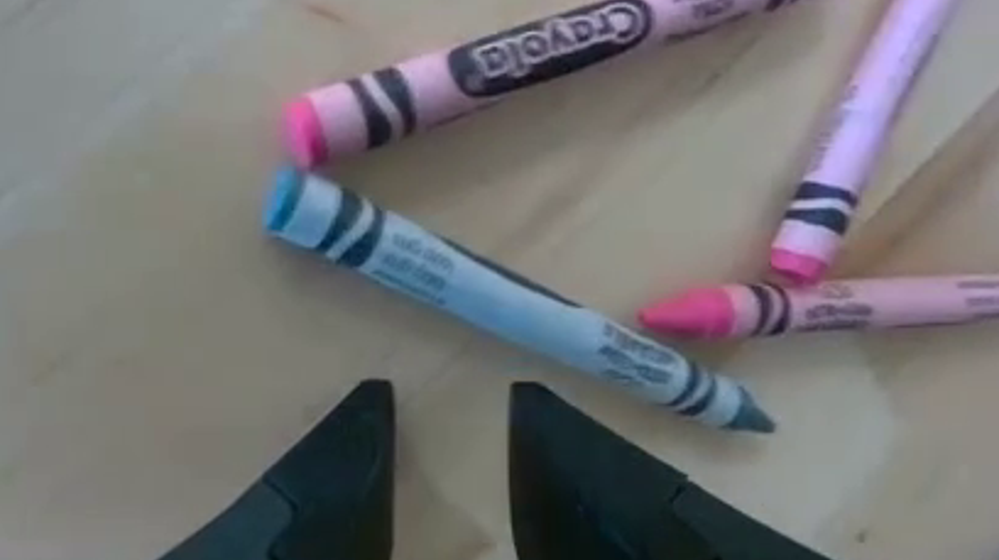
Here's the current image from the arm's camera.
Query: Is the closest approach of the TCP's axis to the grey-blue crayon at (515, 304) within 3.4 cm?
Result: yes
